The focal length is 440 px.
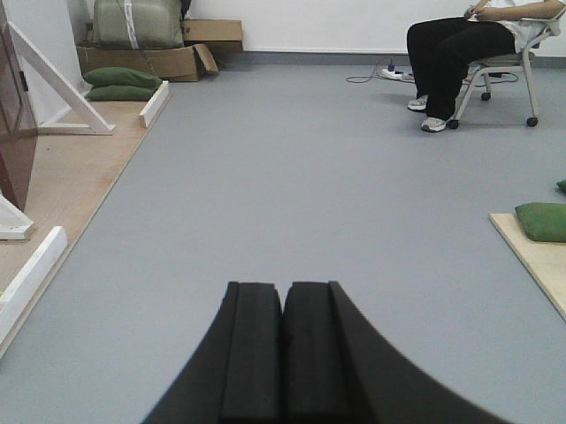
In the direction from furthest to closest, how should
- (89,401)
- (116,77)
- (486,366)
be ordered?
(116,77)
(486,366)
(89,401)

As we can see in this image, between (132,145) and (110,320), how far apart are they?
1.239 metres

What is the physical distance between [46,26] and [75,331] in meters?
1.954

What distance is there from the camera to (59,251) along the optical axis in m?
1.496

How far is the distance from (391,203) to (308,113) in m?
1.129

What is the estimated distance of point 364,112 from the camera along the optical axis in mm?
2850

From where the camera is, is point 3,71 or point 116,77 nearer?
point 3,71

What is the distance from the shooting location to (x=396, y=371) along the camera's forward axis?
0.317 feet

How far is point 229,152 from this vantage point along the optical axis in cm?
229.2

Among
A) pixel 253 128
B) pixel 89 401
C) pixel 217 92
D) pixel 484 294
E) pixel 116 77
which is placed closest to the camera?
pixel 89 401

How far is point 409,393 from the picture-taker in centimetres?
8.8

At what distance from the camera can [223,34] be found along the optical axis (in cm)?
342.0

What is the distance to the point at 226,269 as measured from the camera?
148.9 centimetres

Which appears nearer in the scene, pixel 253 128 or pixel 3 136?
pixel 3 136

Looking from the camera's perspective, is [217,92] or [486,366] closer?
[486,366]

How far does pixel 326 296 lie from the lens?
13.2cm

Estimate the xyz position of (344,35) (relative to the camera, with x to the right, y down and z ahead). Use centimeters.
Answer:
(52.0, -136.4, 371.1)

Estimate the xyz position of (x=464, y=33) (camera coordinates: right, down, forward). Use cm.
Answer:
(98.2, -88.7, 238.1)

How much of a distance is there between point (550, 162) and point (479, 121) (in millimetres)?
584

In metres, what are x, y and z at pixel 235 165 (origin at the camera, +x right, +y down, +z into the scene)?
(-0.234, -0.155, 2.166)

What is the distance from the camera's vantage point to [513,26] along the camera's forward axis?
7.788 ft

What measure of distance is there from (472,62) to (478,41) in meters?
0.114

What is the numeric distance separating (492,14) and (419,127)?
702mm
